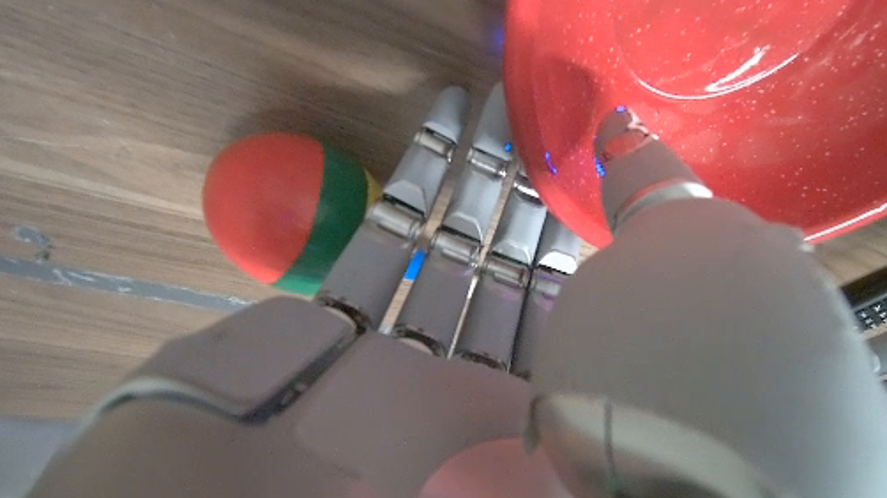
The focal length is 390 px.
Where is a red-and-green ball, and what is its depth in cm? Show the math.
Location: (285, 205)
Edges: (238, 265), (319, 143)
Apparent size = √((319 − 238)² + (265 − 143)²) = 146 px
Real size ≈ 4.9 cm
Depth = focal length × real size / apparent size = 390 × 4.9 / 146 = 13.1 cm
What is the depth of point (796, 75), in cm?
14.4
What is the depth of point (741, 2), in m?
0.130
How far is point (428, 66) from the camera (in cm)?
14.5
